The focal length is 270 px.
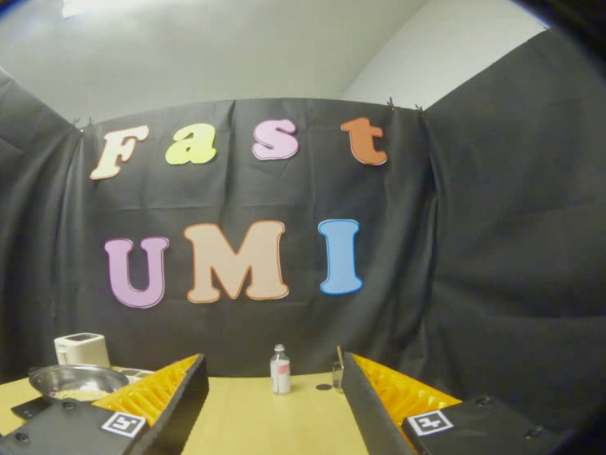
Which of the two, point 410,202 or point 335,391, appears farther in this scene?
point 410,202

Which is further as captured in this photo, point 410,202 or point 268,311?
point 410,202

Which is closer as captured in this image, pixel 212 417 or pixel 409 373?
pixel 212 417

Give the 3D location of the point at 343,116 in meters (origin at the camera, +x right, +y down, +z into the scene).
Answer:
(0.201, -0.591, 1.119)

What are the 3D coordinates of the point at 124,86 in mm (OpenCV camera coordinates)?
(-1252, -1230, 1302)

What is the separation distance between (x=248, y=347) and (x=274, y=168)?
0.787m

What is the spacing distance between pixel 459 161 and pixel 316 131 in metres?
0.621

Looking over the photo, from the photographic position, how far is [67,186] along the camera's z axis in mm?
807

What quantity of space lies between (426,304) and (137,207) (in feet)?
4.124

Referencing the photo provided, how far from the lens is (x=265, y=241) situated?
0.918 m

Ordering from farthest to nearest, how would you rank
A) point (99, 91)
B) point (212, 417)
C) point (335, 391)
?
point (99, 91) > point (335, 391) > point (212, 417)

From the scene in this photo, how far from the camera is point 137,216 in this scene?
0.887 meters

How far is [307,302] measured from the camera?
89.7 centimetres

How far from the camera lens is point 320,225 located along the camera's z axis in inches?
37.75

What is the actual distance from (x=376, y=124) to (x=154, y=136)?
1029 millimetres

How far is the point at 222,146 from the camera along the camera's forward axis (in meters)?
1.021

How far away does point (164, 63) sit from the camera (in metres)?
1.281

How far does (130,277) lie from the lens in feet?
2.696

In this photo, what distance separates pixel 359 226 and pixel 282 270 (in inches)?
13.58

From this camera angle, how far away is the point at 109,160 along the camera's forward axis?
0.910 meters

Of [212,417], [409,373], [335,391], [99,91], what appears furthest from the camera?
[99,91]

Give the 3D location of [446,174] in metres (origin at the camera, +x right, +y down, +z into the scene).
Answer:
(0.606, -0.262, 0.963)

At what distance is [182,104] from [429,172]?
4.045 feet
